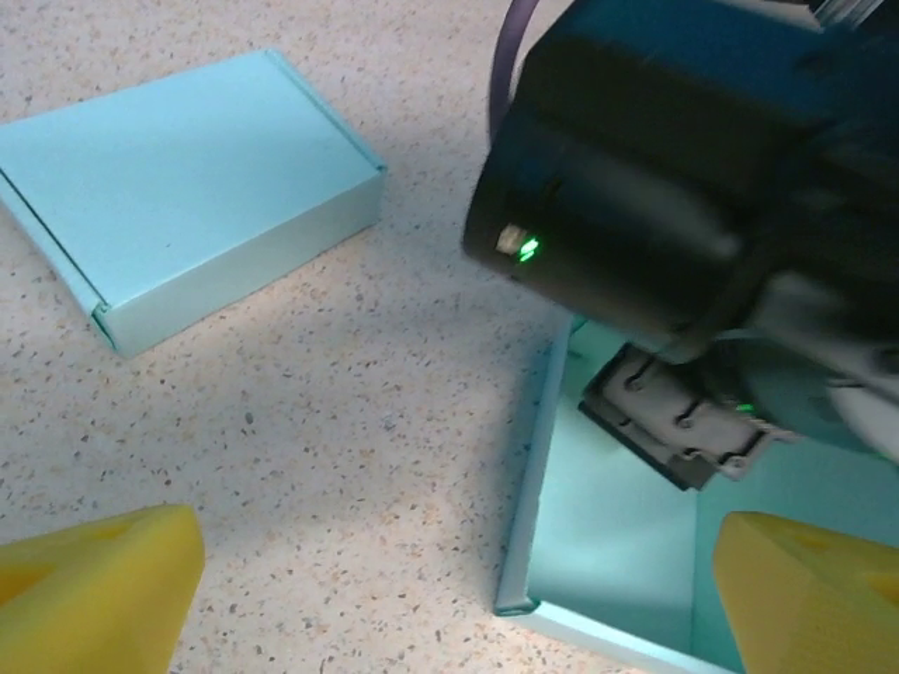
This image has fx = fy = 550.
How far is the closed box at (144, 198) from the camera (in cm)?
26.1
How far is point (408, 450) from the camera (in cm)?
26.2
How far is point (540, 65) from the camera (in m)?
0.101
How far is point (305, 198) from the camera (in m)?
0.260
